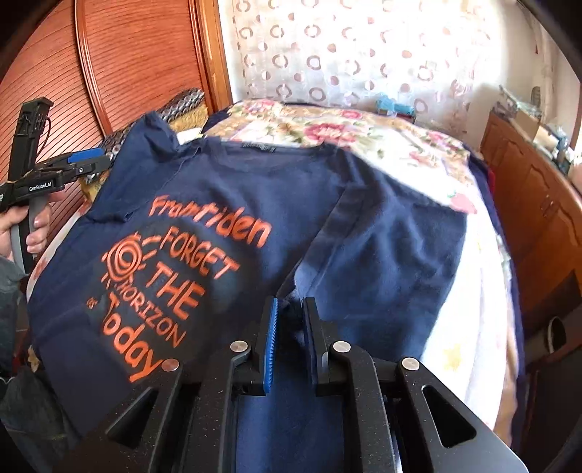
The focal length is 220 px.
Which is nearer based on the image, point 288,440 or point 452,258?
point 288,440

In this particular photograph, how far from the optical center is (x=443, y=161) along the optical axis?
75.6 centimetres

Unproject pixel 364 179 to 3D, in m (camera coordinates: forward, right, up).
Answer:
(0.227, 0.080, 0.073)

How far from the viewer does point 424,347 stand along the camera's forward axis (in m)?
0.109

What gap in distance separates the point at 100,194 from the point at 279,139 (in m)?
0.775

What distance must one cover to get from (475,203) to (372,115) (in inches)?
31.11

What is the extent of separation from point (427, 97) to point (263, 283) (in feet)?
6.431

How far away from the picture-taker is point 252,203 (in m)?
0.219

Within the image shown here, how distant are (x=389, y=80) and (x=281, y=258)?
191.8 cm

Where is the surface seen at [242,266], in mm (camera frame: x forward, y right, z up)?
(173, -37, -15)

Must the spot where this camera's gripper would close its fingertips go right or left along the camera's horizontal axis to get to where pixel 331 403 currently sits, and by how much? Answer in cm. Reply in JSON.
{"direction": "right", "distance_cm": 2.2}

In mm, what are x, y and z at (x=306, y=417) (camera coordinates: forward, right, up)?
(97, 9, -93)

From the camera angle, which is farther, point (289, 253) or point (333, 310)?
point (289, 253)

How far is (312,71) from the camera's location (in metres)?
1.473

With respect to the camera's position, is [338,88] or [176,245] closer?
[176,245]

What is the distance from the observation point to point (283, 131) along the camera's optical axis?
3.081 feet

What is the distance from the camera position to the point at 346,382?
2.42 inches

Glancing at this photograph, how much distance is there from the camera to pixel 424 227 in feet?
0.577

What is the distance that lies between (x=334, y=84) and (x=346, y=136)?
1083 mm

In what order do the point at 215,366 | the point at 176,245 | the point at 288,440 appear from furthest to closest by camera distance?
the point at 176,245
the point at 288,440
the point at 215,366

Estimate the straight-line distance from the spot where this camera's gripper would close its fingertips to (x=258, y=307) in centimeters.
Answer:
2.9

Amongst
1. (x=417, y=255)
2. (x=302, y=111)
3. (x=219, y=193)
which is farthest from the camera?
(x=302, y=111)

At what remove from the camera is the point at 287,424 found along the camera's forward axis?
0.310 feet

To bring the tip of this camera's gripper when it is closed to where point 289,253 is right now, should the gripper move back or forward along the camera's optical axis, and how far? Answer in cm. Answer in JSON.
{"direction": "forward", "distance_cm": 4.8}

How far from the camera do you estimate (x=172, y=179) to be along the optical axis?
278 millimetres

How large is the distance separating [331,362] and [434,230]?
16.4cm

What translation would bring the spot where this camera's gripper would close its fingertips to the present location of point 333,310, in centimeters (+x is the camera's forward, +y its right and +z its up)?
(1.0, 2.6, -0.4)
